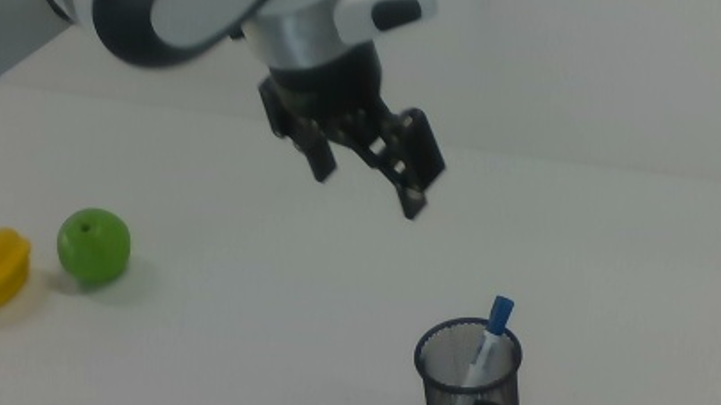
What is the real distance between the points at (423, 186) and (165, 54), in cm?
23.2
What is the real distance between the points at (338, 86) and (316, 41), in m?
0.046
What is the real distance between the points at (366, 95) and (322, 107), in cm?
3.3
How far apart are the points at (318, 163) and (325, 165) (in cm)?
1.0
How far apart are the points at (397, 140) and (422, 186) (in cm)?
4.6
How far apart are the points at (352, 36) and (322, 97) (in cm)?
5.4
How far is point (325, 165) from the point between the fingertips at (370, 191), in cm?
4.4
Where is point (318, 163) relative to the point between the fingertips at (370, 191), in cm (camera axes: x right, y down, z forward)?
-4.1, -2.3, 0.9
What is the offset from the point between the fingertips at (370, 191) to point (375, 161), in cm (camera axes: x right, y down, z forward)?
0.1, -2.2, -7.6
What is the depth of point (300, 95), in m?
0.727
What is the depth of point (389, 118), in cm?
75.0
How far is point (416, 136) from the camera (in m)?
0.744
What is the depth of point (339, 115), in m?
0.738
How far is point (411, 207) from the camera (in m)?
0.807
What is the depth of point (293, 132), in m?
0.842
